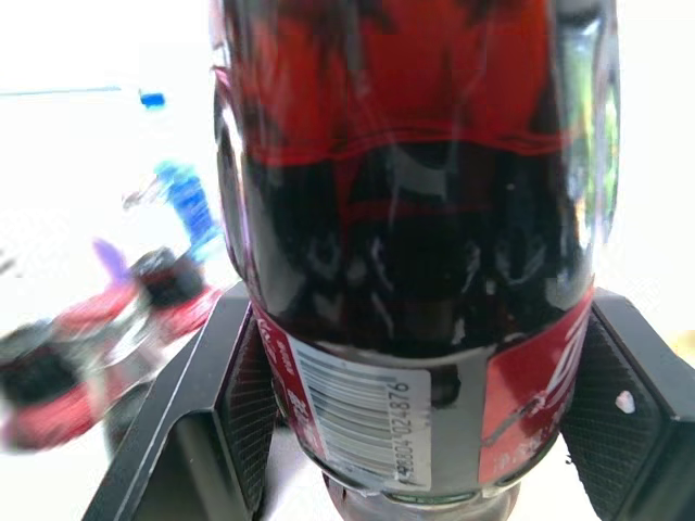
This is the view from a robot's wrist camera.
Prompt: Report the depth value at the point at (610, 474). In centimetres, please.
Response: 6.2 cm.

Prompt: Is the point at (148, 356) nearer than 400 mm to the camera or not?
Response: Yes.

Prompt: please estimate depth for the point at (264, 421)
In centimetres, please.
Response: 7.0 cm.

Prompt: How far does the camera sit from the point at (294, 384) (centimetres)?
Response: 5.9 cm.

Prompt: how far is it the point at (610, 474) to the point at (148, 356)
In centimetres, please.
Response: 25.7 cm.

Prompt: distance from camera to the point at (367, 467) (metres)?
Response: 0.061 m.

